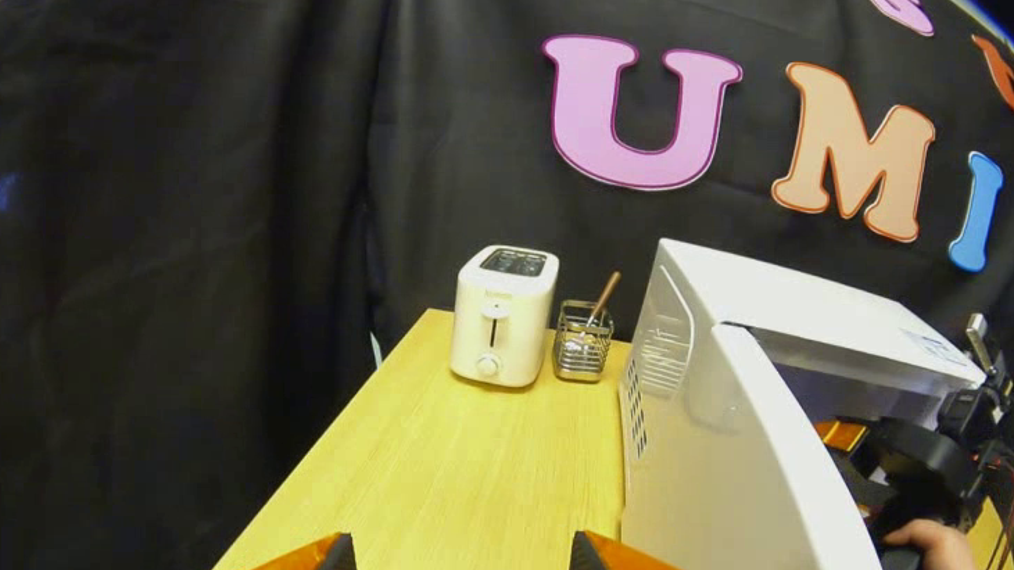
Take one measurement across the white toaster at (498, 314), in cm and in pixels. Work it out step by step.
Actual size ~ 12.2 cm
Edges: (456, 308), (549, 322)
Apparent size = sqrt((549 - 456)**2 + (322 - 308)**2) = 94 px
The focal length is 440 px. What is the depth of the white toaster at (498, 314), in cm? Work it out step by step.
Distance from the camera = focal length * actual size / apparent size = 440 * 12.2 / 94 = 57.1 cm
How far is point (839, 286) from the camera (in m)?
0.41
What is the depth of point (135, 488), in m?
0.37
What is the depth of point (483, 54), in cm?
60.7
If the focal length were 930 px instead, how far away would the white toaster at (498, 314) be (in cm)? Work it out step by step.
Distance from the camera = focal length * actual size / apparent size = 930 * 12.2 / 94 = 120.7 cm
